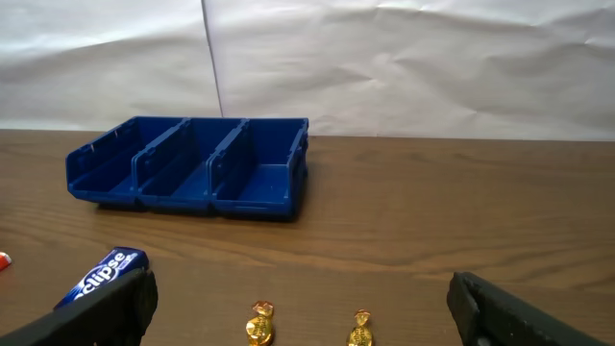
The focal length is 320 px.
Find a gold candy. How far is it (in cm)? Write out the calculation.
Location: (259, 327)
Edge pixels: (247, 323), (271, 323)
Apparent size = 271 - 247 = 24 px
True size ~ 2.0 cm
Depth = focal length * true size / apparent size = 320 * 2.0 / 24 = 26.7 cm
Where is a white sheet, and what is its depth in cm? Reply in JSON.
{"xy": [106, 59], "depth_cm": 60.4}
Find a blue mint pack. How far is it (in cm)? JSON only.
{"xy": [127, 259], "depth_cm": 31.5}
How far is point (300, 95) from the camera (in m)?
0.576
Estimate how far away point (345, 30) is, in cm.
51.0
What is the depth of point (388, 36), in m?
0.504
